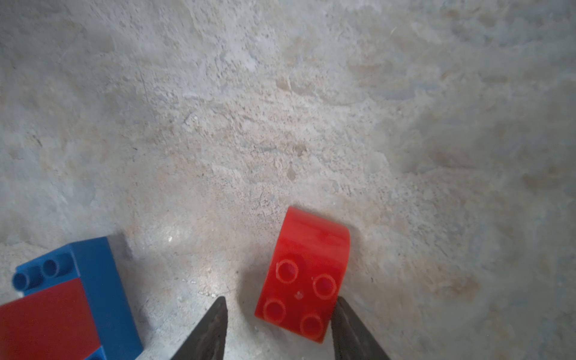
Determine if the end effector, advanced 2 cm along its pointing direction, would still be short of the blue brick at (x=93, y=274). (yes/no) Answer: No.
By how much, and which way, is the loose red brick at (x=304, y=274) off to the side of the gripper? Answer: 0.4 in right, roughly.
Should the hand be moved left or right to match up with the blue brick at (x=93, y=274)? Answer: Left, judging by the image.
